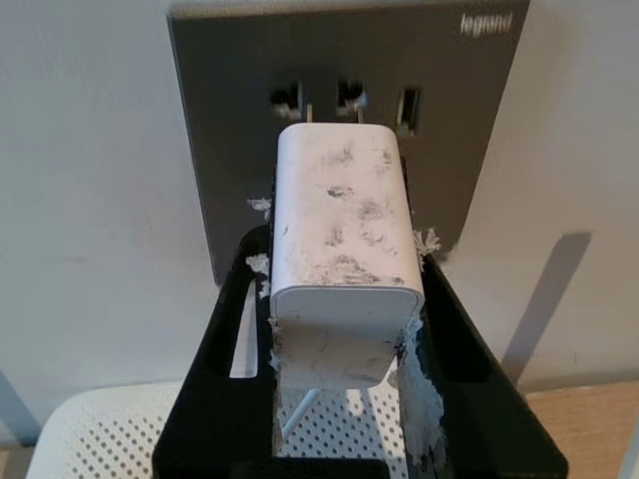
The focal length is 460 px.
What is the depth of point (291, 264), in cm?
8.7
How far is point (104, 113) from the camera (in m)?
0.121
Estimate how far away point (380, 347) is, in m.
0.101
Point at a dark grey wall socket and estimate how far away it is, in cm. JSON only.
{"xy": [398, 66], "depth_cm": 11.0}
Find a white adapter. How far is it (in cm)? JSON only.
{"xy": [348, 298], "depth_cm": 8.7}
